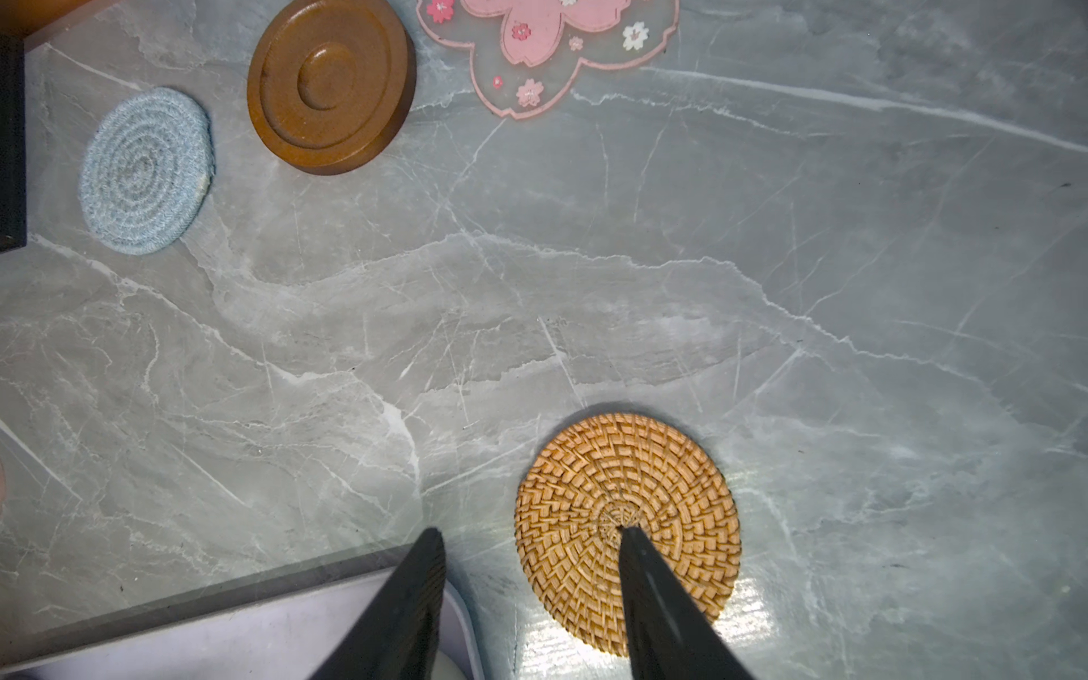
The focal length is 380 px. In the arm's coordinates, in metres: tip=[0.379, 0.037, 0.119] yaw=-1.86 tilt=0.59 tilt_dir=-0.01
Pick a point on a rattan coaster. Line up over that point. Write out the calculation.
Rattan coaster: pixel (621, 471)
Going straight down, the gripper lands at: (571, 459)
Offset right in the image ~ 0.025 m
Offset up in the image ~ -0.004 m
Image right, in the arm's axes = (cos(yaw), sin(yaw)) = (cos(-1.86), sin(-1.86)) = (-0.285, -0.958)
Image up, in the arm's axes = (-sin(yaw), cos(yaw)) = (0.958, -0.285)
Move = offset right * image right + offset up * image up = 0.025 * (-0.285, -0.958) + (-0.004) * (0.958, -0.285) = (-0.011, -0.023) m
New position = tip + move = (0.379, 0.037) + (-0.011, -0.023) = (0.368, 0.014) m
Length of the move = sqrt((-0.011)**2 + (-0.023)**2) = 0.025 m
Already lined up (within 0.02 m)? 0.025 >= 0.02, so no
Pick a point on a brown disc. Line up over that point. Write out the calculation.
Brown disc: pixel (330, 90)
Going straight down, the gripper lands at: (571, 459)
Offset right in the image ~ -0.148 m
Offset up in the image ~ 0.203 m
Image right, in the arm's axes = (cos(yaw), sin(yaw)) = (cos(-1.86), sin(-1.86)) = (-0.285, -0.958)
Image up, in the arm's axes = (-sin(yaw), cos(yaw)) = (0.958, -0.285)
Move = offset right * image right + offset up * image up = -0.148 * (-0.285, -0.958) + 0.203 * (0.958, -0.285) = (0.237, 0.084) m
New position = tip + move = (0.379, 0.037) + (0.237, 0.084) = (0.616, 0.121) m
Length of the move = sqrt(0.237**2 + 0.084**2) = 0.251 m
Already lined up (within 0.02 m)? 0.251 >= 0.02, so no
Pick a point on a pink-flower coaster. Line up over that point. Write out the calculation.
Pink-flower coaster: pixel (530, 41)
Going straight down, the gripper lands at: (571, 459)
Offset right in the image ~ -0.023 m
Offset up in the image ~ 0.220 m
Image right, in the arm's axes = (cos(yaw), sin(yaw)) = (cos(-1.86), sin(-1.86)) = (-0.285, -0.958)
Image up, in the arm's axes = (-sin(yaw), cos(yaw)) = (0.958, -0.285)
Move = offset right * image right + offset up * image up = -0.023 * (-0.285, -0.958) + 0.220 * (0.958, -0.285) = (0.217, -0.041) m
New position = tip + move = (0.379, 0.037) + (0.217, -0.041) = (0.596, -0.004) m
Length of the move = sqrt(0.217**2 + (-0.041)**2) = 0.221 m
Already lined up (within 0.02 m)? 0.221 >= 0.02, so no
